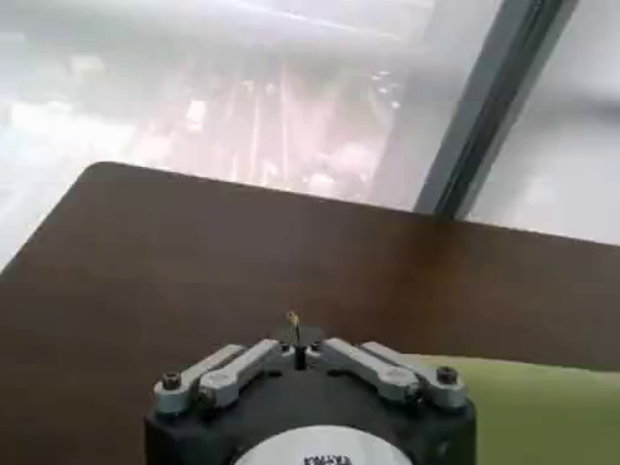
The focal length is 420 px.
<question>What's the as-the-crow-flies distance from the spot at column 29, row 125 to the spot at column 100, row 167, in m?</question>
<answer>0.267 m.</answer>
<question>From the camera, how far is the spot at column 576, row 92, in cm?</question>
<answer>66.9 cm.</answer>
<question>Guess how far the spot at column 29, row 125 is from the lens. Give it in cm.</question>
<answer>64.5 cm.</answer>
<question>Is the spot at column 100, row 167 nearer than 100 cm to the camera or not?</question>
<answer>Yes.</answer>
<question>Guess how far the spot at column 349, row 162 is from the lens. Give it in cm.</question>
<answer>71.4 cm.</answer>
